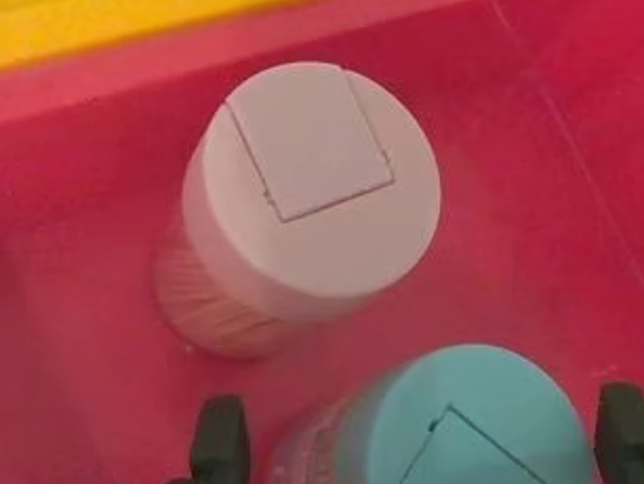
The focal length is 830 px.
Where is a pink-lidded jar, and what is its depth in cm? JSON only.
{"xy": [308, 211], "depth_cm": 16.0}
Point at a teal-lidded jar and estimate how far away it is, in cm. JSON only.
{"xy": [449, 474], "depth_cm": 15.6}
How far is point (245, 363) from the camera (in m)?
0.229
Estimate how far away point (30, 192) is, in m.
0.192
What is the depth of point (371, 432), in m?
0.154
